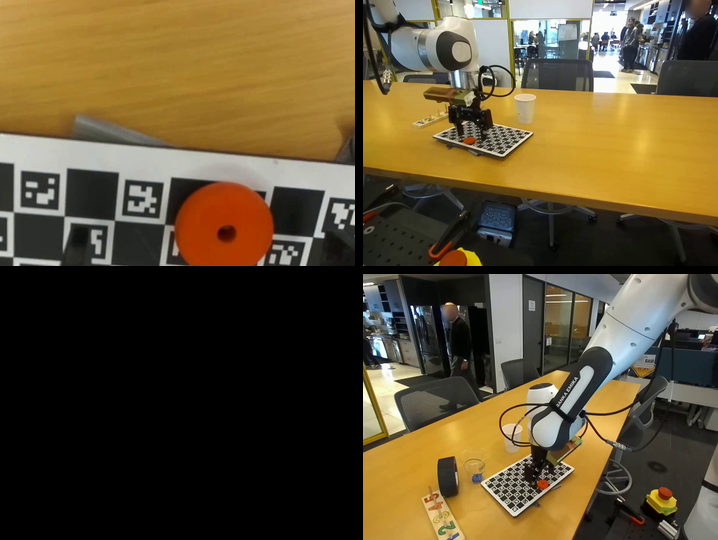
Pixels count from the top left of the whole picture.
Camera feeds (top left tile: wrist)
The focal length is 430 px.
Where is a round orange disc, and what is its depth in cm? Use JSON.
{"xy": [210, 217], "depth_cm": 15.9}
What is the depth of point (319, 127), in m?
0.179
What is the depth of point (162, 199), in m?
0.167
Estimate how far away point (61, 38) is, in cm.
17.0
